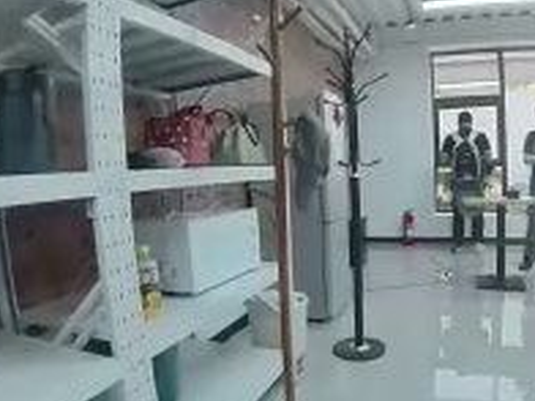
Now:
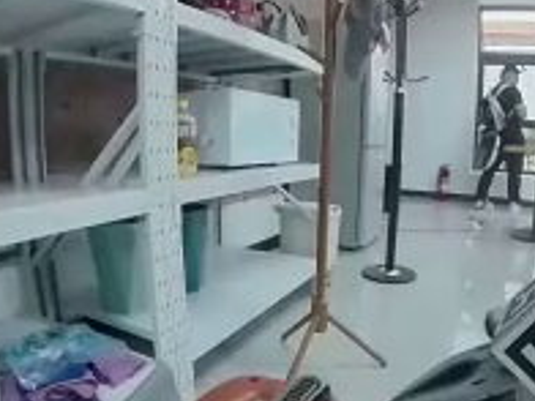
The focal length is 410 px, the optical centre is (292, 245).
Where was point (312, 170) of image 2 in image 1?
[273, 271]
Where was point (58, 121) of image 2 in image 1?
[24, 253]
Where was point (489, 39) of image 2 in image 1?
[442, 85]
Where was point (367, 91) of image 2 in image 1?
[323, 170]
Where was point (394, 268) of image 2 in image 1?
[363, 342]
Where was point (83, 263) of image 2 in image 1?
hidden
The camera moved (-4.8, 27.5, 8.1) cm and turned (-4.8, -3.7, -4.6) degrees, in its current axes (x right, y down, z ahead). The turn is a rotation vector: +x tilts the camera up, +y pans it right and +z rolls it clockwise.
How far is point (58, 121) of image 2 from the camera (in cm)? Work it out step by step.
In image 1: (24, 253)
Lens distortion: too large to triangulate
Depth by eye ~ 127.0 cm
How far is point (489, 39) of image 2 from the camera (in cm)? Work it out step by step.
In image 1: (442, 85)
Lens distortion: too large to triangulate
Depth by eye ~ 443.9 cm
